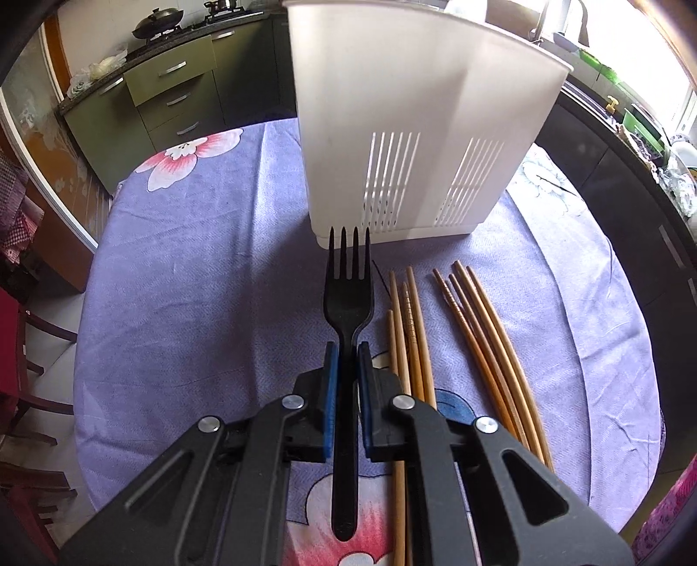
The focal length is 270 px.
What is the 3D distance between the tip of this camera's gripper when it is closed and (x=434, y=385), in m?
0.062

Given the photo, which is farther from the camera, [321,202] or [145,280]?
[145,280]

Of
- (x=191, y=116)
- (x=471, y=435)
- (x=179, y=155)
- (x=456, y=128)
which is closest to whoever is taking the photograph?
(x=471, y=435)

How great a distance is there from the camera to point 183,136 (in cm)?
121.4

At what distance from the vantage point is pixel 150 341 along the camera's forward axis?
0.151m

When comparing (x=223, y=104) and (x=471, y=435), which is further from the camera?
(x=223, y=104)

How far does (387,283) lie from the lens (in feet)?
0.588

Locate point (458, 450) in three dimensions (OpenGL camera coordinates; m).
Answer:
(0.034, -0.050, -0.064)

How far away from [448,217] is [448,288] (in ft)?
0.162

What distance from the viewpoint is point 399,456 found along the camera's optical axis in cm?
6.8

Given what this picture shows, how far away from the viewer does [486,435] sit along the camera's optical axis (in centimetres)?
6.1

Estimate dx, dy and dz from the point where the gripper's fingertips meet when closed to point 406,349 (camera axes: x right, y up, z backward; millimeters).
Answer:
(37, -5, -28)

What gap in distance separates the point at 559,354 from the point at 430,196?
16.0 cm

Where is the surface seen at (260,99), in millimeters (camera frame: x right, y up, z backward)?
(-552, 1196, -1358)

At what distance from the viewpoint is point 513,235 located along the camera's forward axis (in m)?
0.208

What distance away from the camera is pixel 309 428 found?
2.82 inches

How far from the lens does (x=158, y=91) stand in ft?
2.680

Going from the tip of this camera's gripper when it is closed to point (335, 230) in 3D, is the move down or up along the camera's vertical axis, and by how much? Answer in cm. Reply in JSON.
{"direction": "up", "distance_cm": 6.9}

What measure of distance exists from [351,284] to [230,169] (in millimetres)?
189

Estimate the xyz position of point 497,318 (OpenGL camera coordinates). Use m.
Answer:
(0.106, -0.023, -0.165)

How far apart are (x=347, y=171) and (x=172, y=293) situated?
0.150 meters

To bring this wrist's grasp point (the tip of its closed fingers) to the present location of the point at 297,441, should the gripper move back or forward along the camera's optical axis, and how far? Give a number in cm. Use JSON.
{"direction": "back", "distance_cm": 6.4}

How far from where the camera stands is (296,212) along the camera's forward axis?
205mm

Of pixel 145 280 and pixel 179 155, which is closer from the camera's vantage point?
pixel 145 280

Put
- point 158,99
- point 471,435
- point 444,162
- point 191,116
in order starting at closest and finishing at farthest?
point 471,435
point 444,162
point 158,99
point 191,116

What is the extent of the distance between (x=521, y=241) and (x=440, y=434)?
20.9cm

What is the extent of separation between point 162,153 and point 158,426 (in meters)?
0.315
